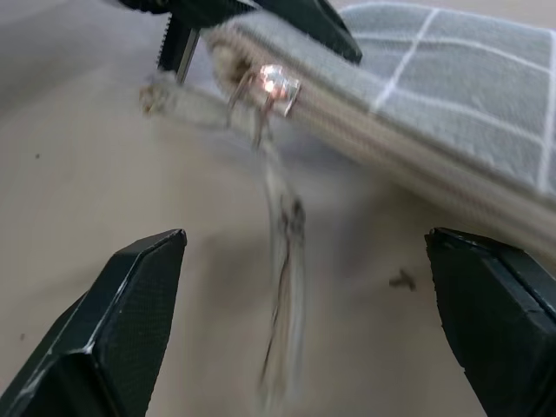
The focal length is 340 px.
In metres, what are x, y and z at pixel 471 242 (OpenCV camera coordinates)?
(0.044, 0.008, 0.076)

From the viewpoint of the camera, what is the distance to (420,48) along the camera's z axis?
121mm

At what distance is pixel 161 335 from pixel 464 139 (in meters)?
0.09

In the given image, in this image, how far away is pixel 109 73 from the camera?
194mm

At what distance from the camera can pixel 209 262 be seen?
0.390 feet

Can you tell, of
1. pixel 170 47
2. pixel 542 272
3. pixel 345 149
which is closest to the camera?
pixel 542 272

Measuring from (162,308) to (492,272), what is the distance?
7.2 centimetres

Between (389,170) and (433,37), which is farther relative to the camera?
(433,37)

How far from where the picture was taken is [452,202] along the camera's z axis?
0.09m

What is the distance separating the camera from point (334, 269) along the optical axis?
11.3 cm

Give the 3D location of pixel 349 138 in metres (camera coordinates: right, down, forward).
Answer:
(0.020, -0.019, 0.092)

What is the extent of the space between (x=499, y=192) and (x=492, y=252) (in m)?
0.02

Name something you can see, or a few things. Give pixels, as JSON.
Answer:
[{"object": "pale pull cord", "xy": [282, 261]}]

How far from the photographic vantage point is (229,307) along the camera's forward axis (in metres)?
0.10

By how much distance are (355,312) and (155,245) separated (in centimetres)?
6.0

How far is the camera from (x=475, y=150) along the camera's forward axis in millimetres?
84

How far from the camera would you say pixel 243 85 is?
10.2cm

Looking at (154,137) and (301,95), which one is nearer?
(301,95)
